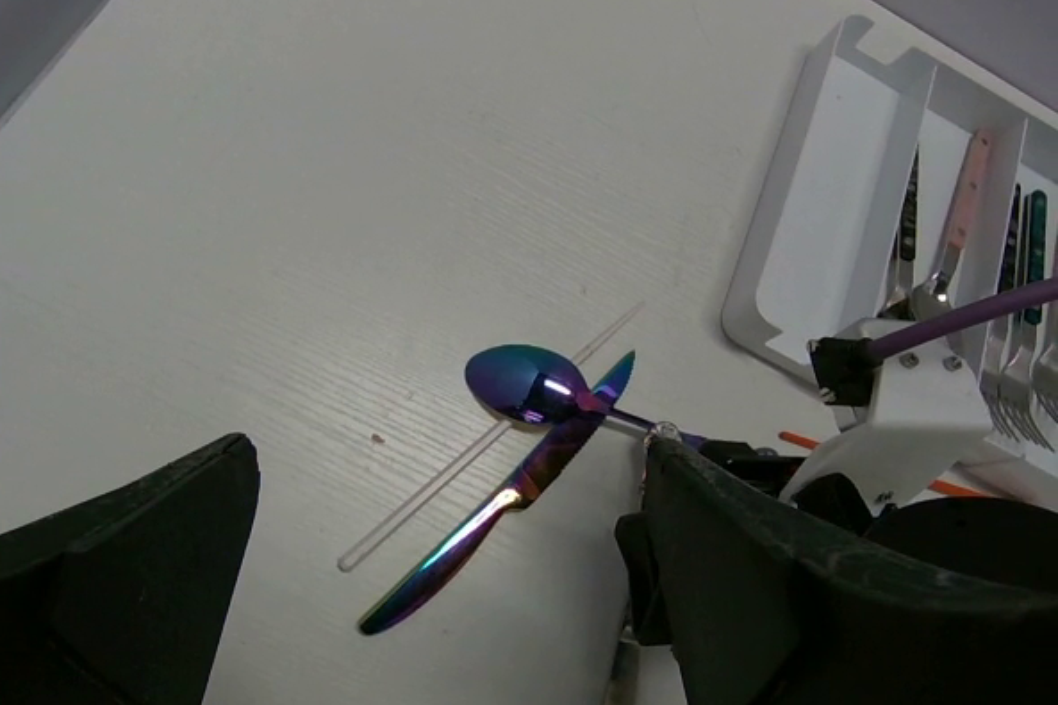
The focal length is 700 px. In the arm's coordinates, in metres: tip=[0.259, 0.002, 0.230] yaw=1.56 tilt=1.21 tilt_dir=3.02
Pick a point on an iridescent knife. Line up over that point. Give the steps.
Iridescent knife: pixel (541, 468)
Spot straight below the gripper: (346, 533)
Offset right in the picture ≈ 0.103 m
Offset up in the picture ≈ 0.036 m
Picture right, in the arm's axes = (cos(yaw), sin(yaw)) = (cos(1.56), sin(1.56)) = (0.011, 1.000)
Picture up, in the arm's axes = (-sin(yaw), cos(yaw)) = (-1.000, 0.011)
Move = offset right · picture right + offset up · picture up = 0.103 · (0.011, 1.000) + 0.036 · (-1.000, 0.011) = (-0.035, 0.103) m
Goal = tip + move = (0.259, 0.002) + (-0.035, 0.103) = (0.224, 0.105) m
Distance to move = √((-0.035)² + 0.103²) = 0.109 m
Lined up before the move (within 0.02 m)? 0.109 ≥ 0.02, so no
